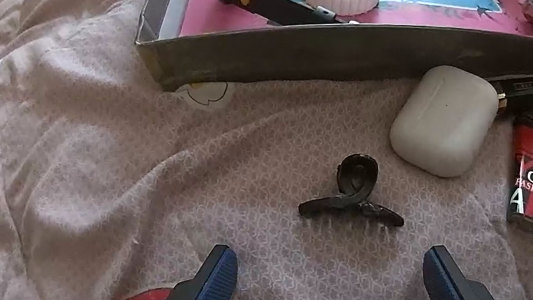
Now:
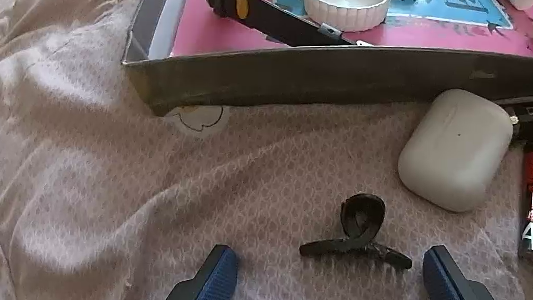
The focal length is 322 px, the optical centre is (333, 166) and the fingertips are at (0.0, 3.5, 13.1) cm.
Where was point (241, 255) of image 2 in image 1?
[242, 215]
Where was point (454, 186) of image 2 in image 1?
[443, 153]
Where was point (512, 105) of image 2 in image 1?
[500, 81]
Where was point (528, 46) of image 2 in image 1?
[516, 28]
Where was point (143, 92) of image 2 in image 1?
[154, 71]
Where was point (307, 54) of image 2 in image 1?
[304, 32]
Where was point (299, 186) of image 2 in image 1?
[298, 153]
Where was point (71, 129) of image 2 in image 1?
[85, 107]
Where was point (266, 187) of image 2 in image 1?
[268, 154]
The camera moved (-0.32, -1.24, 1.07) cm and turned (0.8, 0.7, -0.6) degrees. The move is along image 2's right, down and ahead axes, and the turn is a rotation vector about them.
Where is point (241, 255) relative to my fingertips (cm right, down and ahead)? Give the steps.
Same point in image 1: (242, 215)
Lens distortion: too large to triangulate
Depth by eye ≈ 11.5 cm
Right of the camera ≈ -3.5 cm
Down from the camera ≈ 3.4 cm
Offset = (right, down, depth) - fingertips = (-3.5, 3.4, 11.5) - (0.0, 3.5, 13.1) = (-3.5, -0.1, -1.6) cm
Between the fingers? maybe
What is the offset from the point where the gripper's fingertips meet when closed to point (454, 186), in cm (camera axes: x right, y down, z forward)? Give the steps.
Same point in image 1: (443, 153)
Lens distortion: too large to triangulate
Depth by eye ≈ 12.8 cm
Right of the camera ≈ 5.1 cm
Down from the camera ≈ 0.9 cm
Offset = (right, down, depth) - fingertips = (5.1, 0.9, 12.8) - (0.0, 3.5, 13.1) = (5.1, -2.6, -0.3) cm
Between the fingers? no
